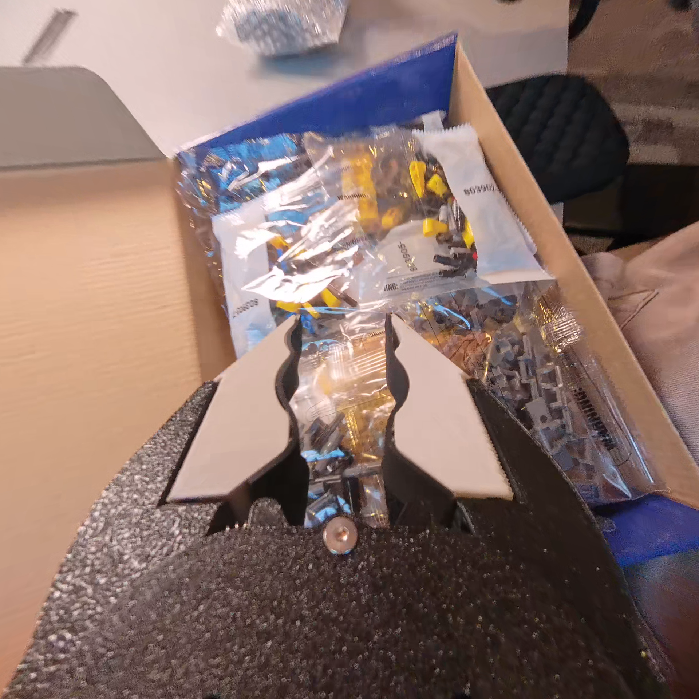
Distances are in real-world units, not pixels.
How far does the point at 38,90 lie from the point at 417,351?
272 millimetres

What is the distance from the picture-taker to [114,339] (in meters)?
0.177

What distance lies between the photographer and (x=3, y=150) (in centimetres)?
19.2

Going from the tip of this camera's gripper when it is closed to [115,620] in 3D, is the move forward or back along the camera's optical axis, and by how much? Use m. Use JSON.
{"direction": "back", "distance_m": 0.110}

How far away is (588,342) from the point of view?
0.169 m

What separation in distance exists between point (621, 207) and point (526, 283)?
0.252 metres

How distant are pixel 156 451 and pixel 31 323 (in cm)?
17.8

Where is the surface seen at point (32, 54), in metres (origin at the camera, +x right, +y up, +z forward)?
(-0.380, 0.353, 0.351)

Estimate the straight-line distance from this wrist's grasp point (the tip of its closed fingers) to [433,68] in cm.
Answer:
21.1

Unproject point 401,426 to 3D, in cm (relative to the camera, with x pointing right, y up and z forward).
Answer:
(1.4, -2.1, 7.9)

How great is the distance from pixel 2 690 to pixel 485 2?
64.4cm

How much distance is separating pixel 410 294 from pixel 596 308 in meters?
0.101

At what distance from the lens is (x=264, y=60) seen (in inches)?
12.79

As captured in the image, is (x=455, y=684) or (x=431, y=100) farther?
(x=431, y=100)

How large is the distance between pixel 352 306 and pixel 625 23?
2120mm

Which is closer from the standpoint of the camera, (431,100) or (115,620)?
(115,620)

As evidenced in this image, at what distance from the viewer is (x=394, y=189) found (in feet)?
0.661

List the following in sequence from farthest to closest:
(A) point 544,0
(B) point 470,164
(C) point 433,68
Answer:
1. (A) point 544,0
2. (C) point 433,68
3. (B) point 470,164

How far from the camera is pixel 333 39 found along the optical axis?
0.920 ft

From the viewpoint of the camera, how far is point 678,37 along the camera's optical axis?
122.8 centimetres

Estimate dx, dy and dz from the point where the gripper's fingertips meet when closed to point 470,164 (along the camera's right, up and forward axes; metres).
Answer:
(0.080, 0.108, 0.041)

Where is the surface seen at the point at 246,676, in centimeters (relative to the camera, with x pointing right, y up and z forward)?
(-1.3, -4.2, 3.8)

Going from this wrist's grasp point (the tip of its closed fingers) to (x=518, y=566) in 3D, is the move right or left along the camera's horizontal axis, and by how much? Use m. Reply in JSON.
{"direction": "right", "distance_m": 0.028}

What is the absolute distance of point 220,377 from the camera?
0.097m

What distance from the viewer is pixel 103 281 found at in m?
0.186

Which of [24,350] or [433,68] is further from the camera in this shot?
[433,68]

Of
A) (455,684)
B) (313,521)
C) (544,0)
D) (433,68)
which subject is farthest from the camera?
(544,0)
